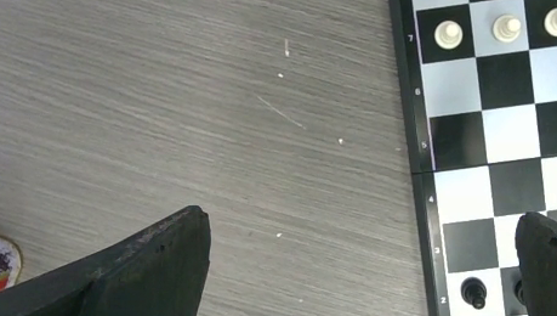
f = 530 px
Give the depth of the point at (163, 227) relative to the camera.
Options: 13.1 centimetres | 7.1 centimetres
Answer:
13.1 centimetres
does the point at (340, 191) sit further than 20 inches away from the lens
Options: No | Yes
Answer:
No
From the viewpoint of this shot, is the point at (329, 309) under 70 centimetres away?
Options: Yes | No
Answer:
Yes
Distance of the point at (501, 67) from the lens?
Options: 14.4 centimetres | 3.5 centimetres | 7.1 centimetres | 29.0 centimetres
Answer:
29.0 centimetres
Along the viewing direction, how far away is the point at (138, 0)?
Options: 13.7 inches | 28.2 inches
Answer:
13.7 inches
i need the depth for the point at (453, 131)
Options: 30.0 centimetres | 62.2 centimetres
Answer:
30.0 centimetres
